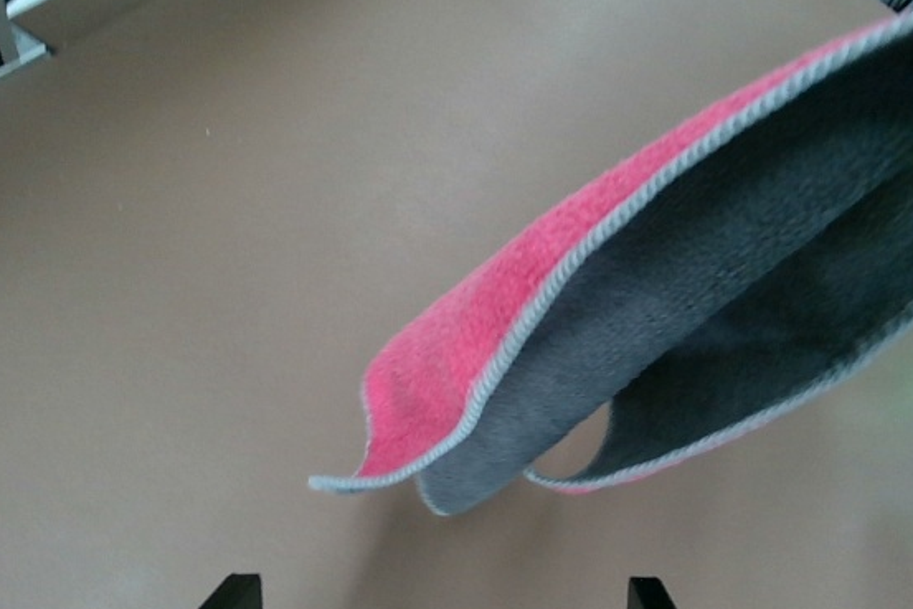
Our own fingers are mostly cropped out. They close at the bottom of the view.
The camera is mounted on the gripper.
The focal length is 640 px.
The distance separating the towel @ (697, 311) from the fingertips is 12.7 cm.
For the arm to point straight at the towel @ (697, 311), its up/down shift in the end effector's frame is 7.1 cm up.
